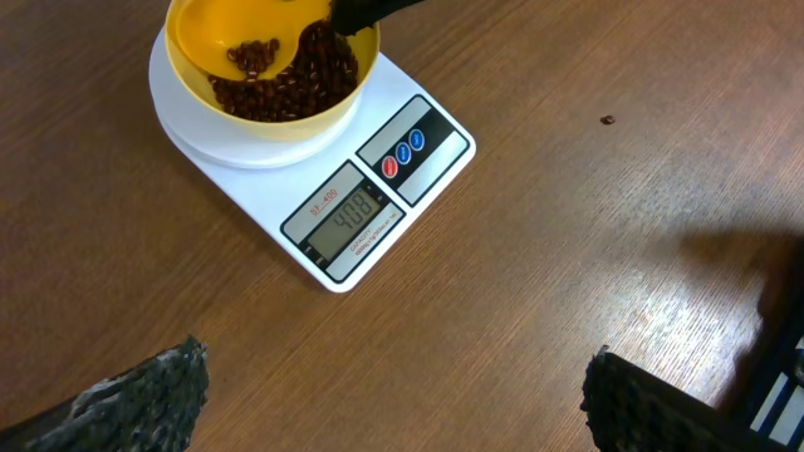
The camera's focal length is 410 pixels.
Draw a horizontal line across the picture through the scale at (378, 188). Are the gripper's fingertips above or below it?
The gripper's fingertips appear below the scale at (378, 188) in the picture.
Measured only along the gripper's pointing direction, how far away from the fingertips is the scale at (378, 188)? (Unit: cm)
The scale at (378, 188) is 19.7 centimeters ahead.
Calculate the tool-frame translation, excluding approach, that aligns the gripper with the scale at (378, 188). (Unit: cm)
Move 1.6 centimeters left and 2.9 centimeters down.
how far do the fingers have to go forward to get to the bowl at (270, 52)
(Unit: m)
0.204 meters along the approach axis.
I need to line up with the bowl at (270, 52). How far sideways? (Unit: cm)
Best guess: 8.2 centimeters left.
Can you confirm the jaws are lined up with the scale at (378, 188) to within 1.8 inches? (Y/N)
Y
